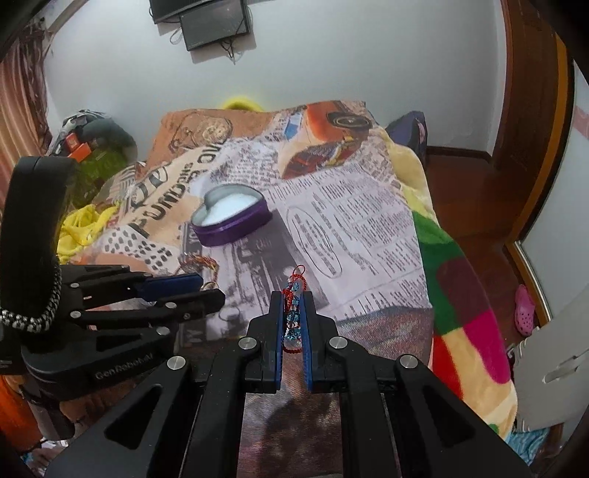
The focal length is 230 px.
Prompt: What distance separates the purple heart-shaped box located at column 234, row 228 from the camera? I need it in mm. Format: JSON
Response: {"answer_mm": 269}

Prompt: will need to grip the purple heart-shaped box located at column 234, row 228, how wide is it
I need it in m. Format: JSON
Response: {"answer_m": 0.098}

